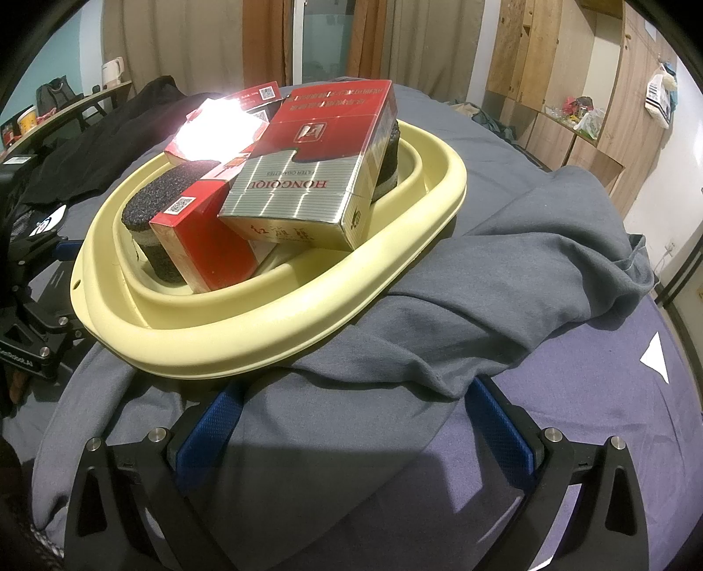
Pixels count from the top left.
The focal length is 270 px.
[request] Say the depth of the point at <540, 133>. In mm, please.
[reply] 1160mm.
[request] Say the depth of the point at <268, 434>. In mm, please.
[reply] 92mm.
[request] Say the depth of the point at <152, 254>. In mm, please.
[reply] 107mm.
[request] Say the depth of the point at <533, 218>. In mm, please.
[reply] 123mm.
[request] Say the depth of the point at <367, 508>. In mm, please.
[reply] 81mm.
[request] Say the depth of the point at <579, 379>. In mm, please.
[reply] 114mm.
[request] Compute the norm of the vector from the point at <540, 133> to the point at <268, 434>. In mm, please.
[reply] 1964mm.
[request] Guess how far the point at <246, 438> is from the lens. In mm, please.
[reply] 90mm.
